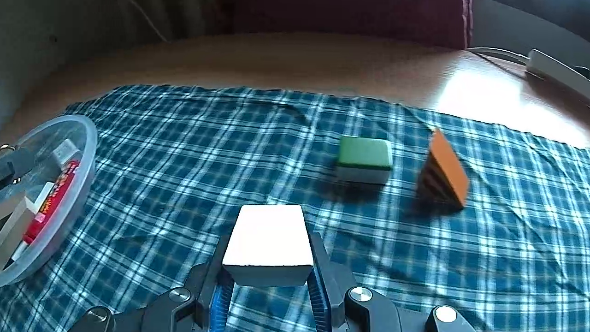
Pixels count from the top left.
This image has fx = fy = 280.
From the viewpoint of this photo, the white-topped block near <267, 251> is 10.0 cm away.
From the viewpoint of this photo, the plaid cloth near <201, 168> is 23.2 cm away.
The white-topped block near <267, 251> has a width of 3.1 cm.
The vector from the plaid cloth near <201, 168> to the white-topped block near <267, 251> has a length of 14.7 cm.
